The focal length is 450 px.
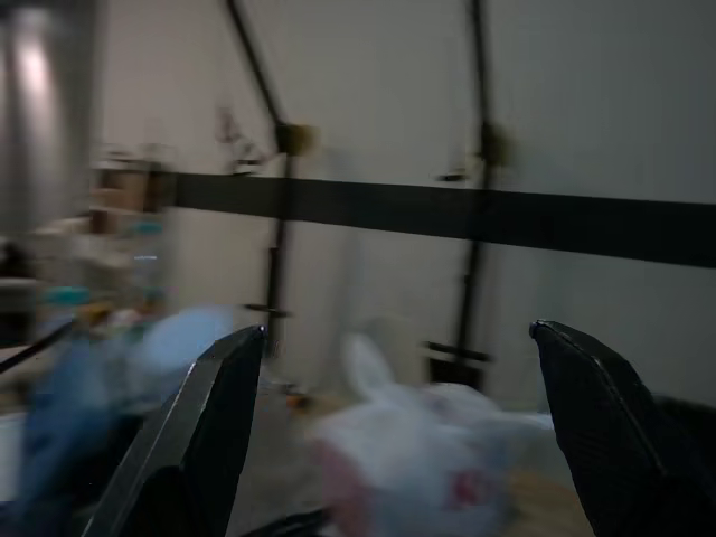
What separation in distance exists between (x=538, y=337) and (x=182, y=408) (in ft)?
0.260

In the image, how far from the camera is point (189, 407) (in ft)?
0.244

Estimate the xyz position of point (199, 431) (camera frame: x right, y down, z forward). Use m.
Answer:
(-0.025, 0.027, 0.073)

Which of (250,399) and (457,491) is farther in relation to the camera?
(457,491)

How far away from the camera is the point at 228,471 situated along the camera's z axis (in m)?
0.081

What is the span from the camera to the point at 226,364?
84mm

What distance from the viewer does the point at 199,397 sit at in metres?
0.077

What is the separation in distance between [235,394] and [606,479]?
6.7cm

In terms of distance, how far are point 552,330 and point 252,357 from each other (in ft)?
0.220

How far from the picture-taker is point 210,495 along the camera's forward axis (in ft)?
0.234

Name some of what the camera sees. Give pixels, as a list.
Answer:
- bag (415, 469)

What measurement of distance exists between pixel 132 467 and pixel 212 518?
1.6cm

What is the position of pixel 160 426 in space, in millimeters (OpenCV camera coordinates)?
(-31, 25, 70)

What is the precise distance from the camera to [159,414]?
7.2cm

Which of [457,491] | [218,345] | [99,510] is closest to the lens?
[99,510]

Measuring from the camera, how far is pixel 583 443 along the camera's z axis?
0.279ft

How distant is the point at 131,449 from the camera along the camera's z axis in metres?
0.067

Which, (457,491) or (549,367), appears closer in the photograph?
(549,367)
